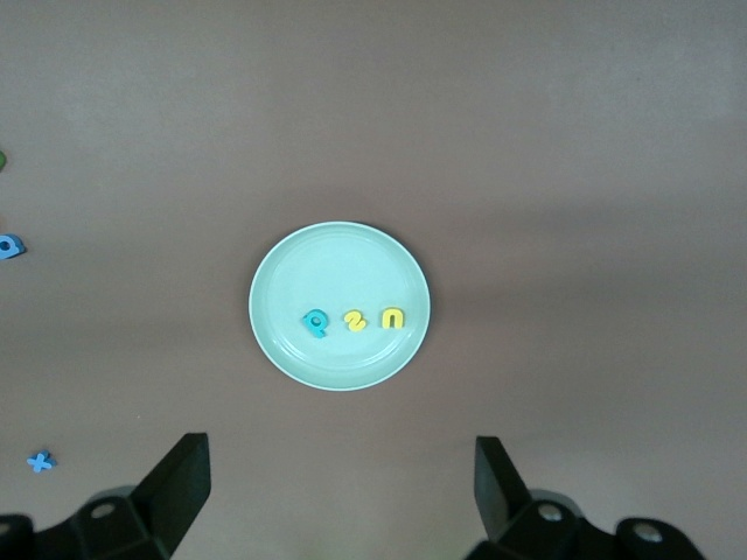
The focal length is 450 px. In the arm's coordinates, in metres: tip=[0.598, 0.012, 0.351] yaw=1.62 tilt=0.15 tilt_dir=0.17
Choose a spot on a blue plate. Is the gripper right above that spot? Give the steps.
Blue plate: at (341, 300)
Where the gripper would land: (357, 252)
Error right in the image ≈ -0.020 m
Error up in the image ≈ -0.055 m
Image right, in the arm's axes = (cos(yaw), sin(yaw)) = (cos(1.62), sin(1.62)) = (-0.049, 0.999)
Image up, in the arm's axes = (-sin(yaw), cos(yaw)) = (-0.999, -0.049)
Move = error right × image right + error up × image up = -0.020 × (-0.049, 0.999) + (-0.055) × (-0.999, -0.049) = (0.056, -0.017) m
Target = tip + move = (0.598, 0.012) + (0.056, -0.017) = (0.654, -0.005) m
Distance to move = √(0.056² + (-0.017)²) = 0.059 m
Lined up (within 0.02 m)? 0.059 ≥ 0.02, so no
